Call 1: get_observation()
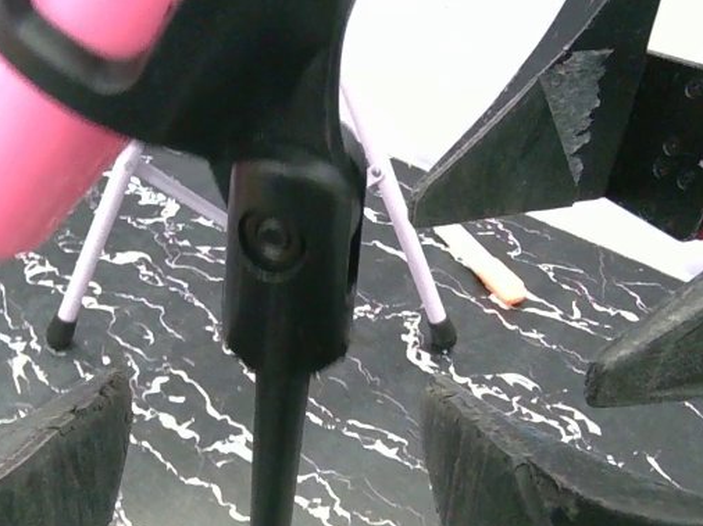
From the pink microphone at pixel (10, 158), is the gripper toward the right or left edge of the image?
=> right
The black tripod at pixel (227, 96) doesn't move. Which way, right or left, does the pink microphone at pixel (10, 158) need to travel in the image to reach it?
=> right
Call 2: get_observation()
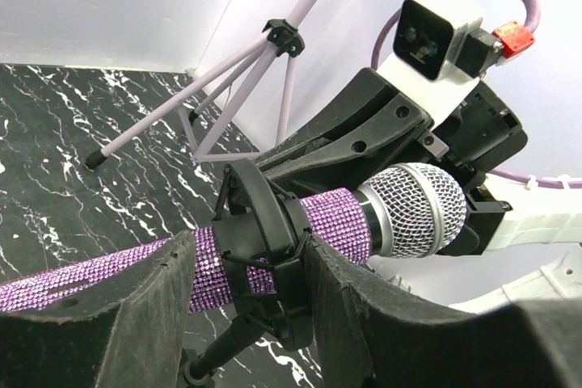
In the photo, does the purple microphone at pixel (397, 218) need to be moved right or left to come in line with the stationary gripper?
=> left
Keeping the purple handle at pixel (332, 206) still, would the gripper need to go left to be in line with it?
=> no
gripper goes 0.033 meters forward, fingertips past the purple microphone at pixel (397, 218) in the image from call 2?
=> yes
